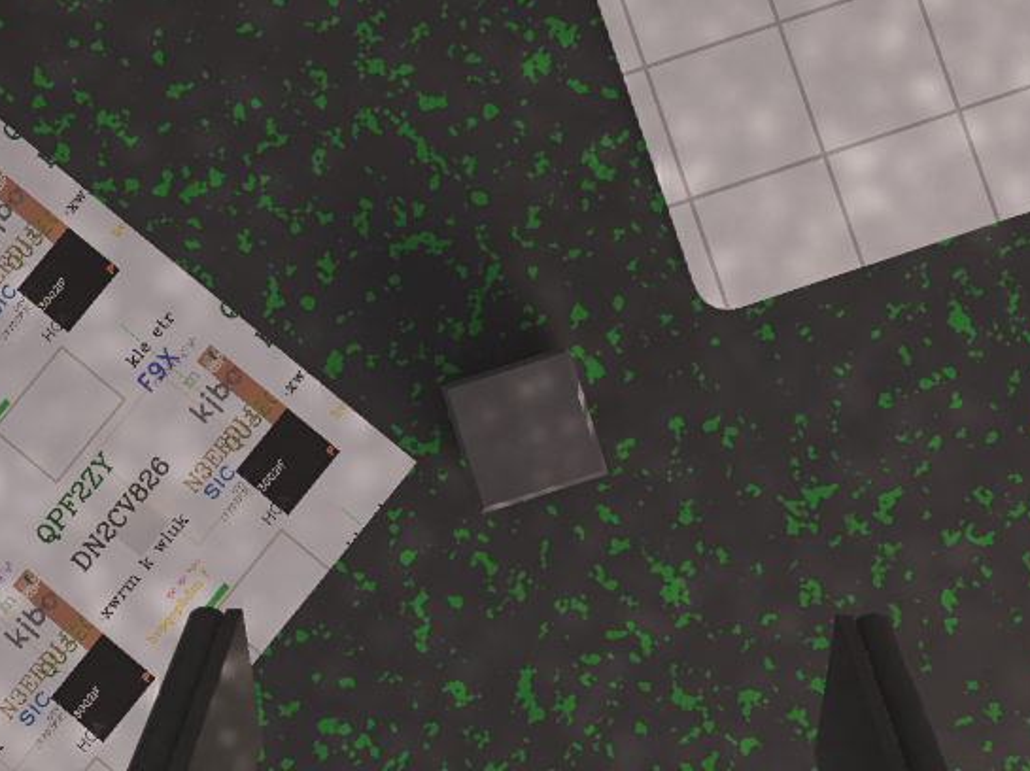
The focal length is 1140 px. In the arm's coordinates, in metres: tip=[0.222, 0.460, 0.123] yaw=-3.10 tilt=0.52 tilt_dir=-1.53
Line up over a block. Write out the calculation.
Block: at (524, 429)
Where the gripper would land: (536, 520)
Error right in the image ≈ -0.003 m
Error up in the image ≈ 0.026 m
Image right, in the arm's axes = (cos(yaw), sin(yaw)) = (cos(-3.10), sin(-3.10)) = (-0.999, -0.042)
Image up, in the arm's axes = (-sin(yaw), cos(yaw)) = (0.042, -0.999)
Move = error right × image right + error up × image up = -0.003 × (-0.999, -0.042) + 0.026 × (0.042, -0.999) = (0.004, -0.026) m
New position = tip + move = (0.222, 0.460) + (0.004, -0.026) = (0.226, 0.434) m
Distance to move = √(0.004² + (-0.026)²) = 0.026 m
Lined up before the move (within 0.02 m)? 0.026 ≥ 0.02, so no
